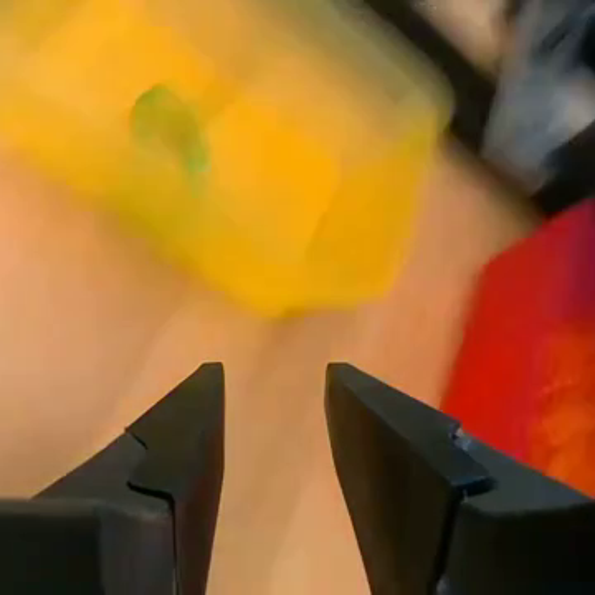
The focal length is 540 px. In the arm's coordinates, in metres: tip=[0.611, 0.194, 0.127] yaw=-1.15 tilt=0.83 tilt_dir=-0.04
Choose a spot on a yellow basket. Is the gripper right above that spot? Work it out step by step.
Yellow basket: at (237, 116)
Going straight down, the gripper lands at: (124, 450)
Gap right in the image ~ 0.044 m
Gap up in the image ~ 0.169 m
Image right, in the arm's axes = (cos(yaw), sin(yaw)) = (cos(-1.15), sin(-1.15)) = (0.408, -0.913)
Image up, in the arm's axes = (-sin(yaw), cos(yaw)) = (0.913, 0.408)
Move = gap right * image right + gap up * image up = 0.044 * (0.408, -0.913) + 0.169 * (0.913, 0.408) = (0.172, 0.029) m
Target = tip + move = (0.611, 0.194) + (0.172, 0.029) = (0.783, 0.223) m
Distance to move = sqrt(0.172**2 + 0.029**2) = 0.174 m
Lined up (within 0.02 m)? 0.174 >= 0.02, so no
